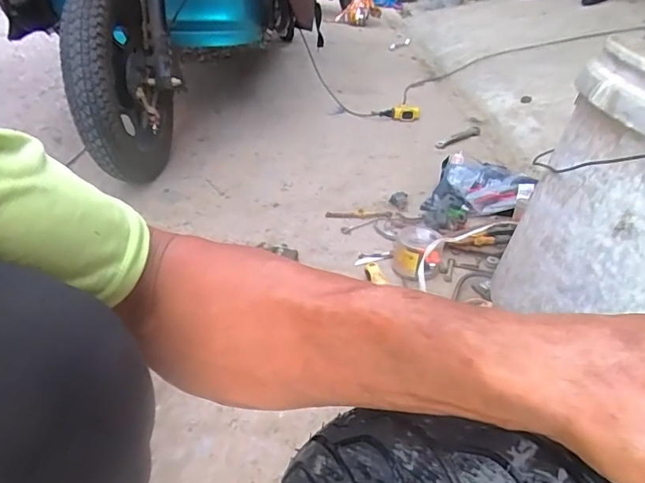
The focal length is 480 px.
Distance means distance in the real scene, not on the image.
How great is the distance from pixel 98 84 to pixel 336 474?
921 mm

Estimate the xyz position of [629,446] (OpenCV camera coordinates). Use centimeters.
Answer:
(9.7, 6.5, 15.0)

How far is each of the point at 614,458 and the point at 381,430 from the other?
10.8cm

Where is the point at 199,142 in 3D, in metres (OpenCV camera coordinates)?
(-0.372, -0.300, 1.463)

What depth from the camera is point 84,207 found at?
0.24 meters

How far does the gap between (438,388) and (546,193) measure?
0.47 meters

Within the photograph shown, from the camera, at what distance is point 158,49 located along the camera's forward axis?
1.11 m

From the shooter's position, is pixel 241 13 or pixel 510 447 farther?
pixel 241 13

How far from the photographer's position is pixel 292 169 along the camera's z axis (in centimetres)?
127.2

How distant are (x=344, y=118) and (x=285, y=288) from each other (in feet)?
4.77

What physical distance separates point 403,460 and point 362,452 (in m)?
0.03

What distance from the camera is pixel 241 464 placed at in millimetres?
560

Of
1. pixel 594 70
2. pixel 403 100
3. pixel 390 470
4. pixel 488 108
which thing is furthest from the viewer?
pixel 403 100

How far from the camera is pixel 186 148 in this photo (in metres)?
1.44

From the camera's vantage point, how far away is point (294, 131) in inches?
59.01

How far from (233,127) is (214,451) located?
119.1 centimetres

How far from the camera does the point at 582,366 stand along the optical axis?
0.16 m

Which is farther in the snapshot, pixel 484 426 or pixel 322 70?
pixel 322 70

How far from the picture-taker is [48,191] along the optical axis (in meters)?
0.23

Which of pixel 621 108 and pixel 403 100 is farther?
pixel 403 100

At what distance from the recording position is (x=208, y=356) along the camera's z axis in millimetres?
261

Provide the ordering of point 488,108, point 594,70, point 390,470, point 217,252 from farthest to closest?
point 488,108 > point 594,70 > point 217,252 > point 390,470

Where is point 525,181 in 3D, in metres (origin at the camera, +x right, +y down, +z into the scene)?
(0.436, -0.130, 1.019)
